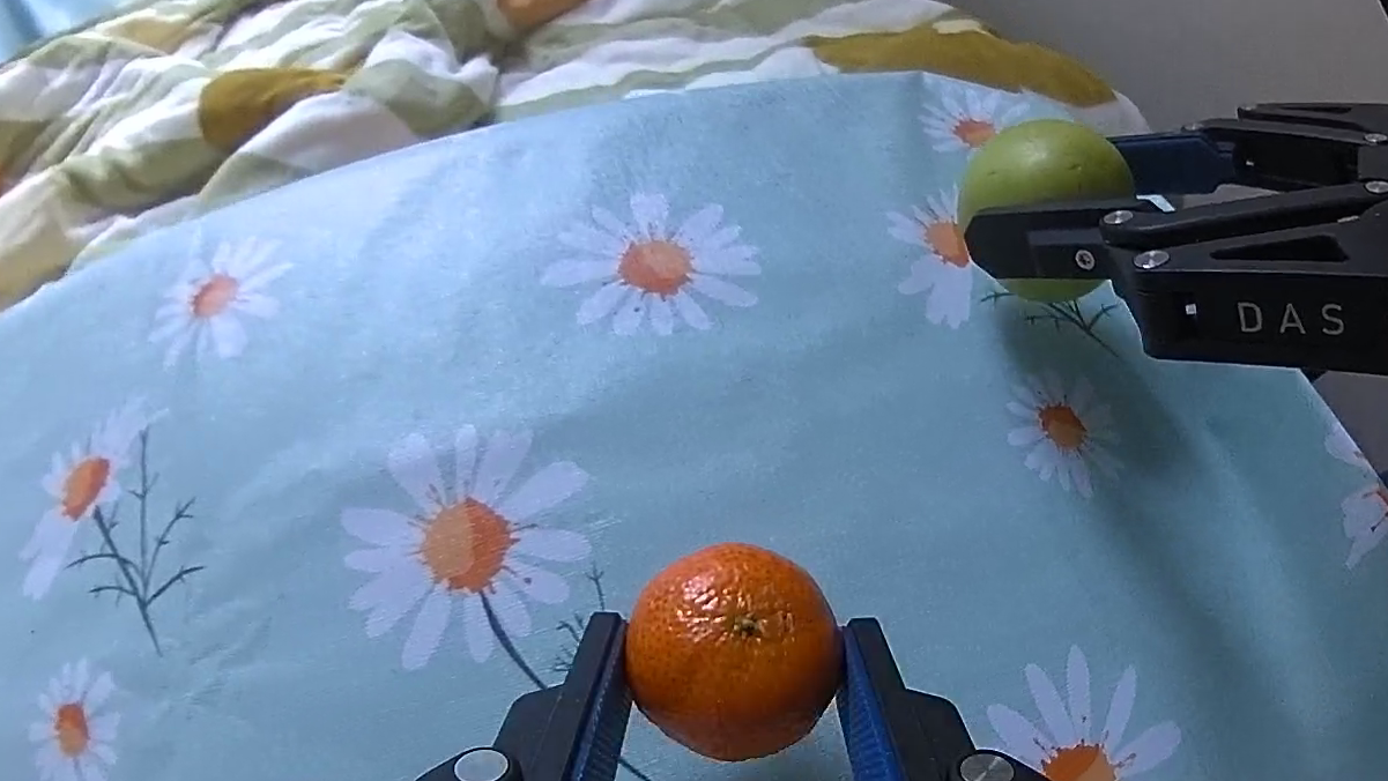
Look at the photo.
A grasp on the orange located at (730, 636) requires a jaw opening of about 0.034 meters.
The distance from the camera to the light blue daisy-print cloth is 0.154 meters.
